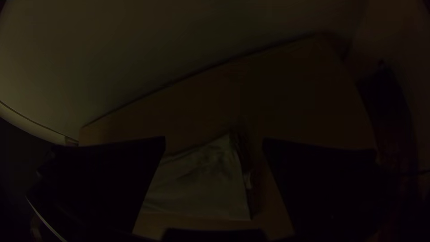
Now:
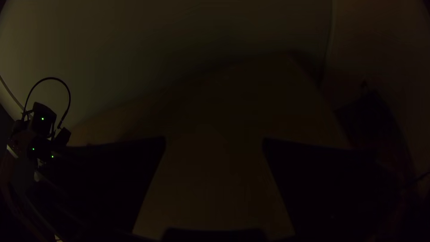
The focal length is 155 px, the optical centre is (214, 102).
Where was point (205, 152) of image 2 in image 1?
[250, 160]
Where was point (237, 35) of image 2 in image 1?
[273, 14]
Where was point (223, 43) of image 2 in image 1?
[256, 23]
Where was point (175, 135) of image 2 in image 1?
[213, 140]
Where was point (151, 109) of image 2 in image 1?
[176, 105]
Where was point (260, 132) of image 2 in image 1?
[306, 137]
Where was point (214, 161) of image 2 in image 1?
[261, 170]
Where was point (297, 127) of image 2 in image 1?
[339, 131]
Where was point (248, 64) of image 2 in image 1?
[285, 49]
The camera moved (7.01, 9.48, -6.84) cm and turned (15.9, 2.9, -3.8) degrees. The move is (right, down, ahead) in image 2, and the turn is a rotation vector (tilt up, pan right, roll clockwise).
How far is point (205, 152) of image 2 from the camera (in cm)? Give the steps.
In image 1: (250, 160)
Lens distortion: too large to triangulate
Estimated depth ≈ 32.8 cm
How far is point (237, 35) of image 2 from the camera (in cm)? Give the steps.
In image 1: (273, 14)
Lens distortion: too large to triangulate
Estimated depth ≈ 44.9 cm
